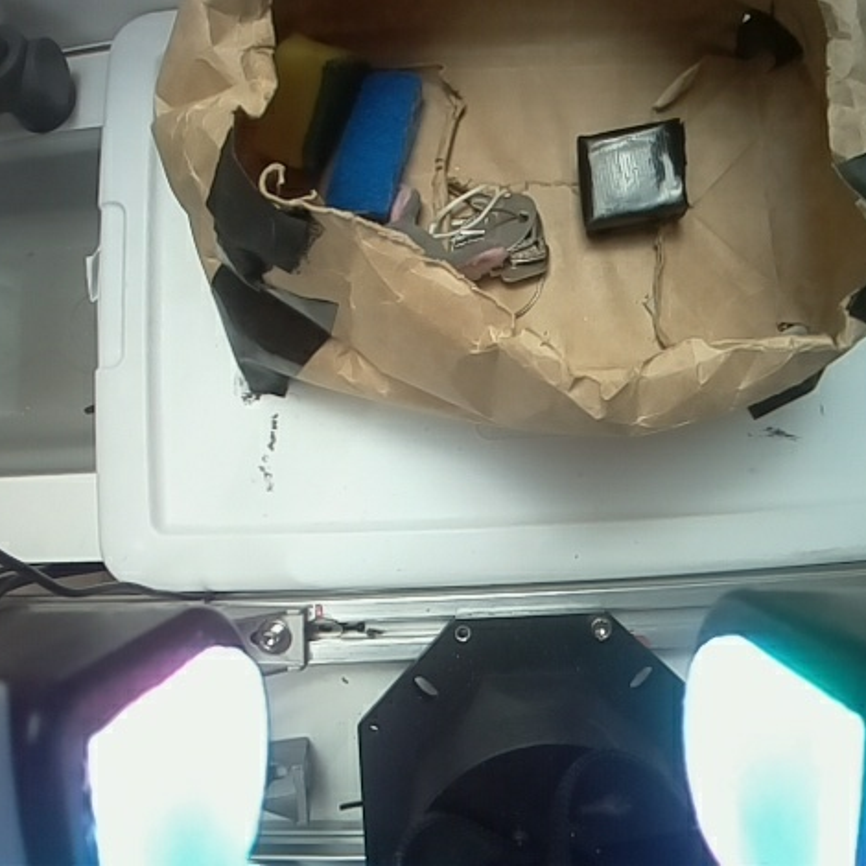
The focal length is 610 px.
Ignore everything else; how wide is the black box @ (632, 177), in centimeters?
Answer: 4.7
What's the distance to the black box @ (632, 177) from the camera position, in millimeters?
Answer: 268
